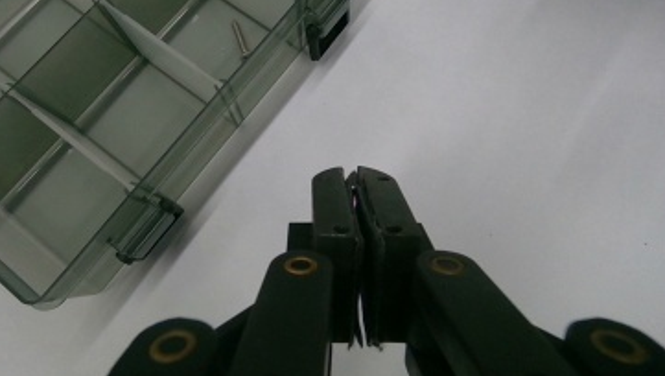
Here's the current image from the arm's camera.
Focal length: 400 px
If you stretched a string from the small screw located at (242, 39) straight to point (100, 209), how long would it be?
Answer: 4.0 inches
For this image, is point (455, 34) less than 20 inches away from the camera? Write 1 for yes and 0 for no.
Answer: 1
Point (365, 212) — depth?
Answer: 3.6 inches
Estimate the distance from the camera to the small screw located at (242, 39).
Answer: 7.4 inches
Find the depth of point (100, 209).
Answer: 6.7 inches
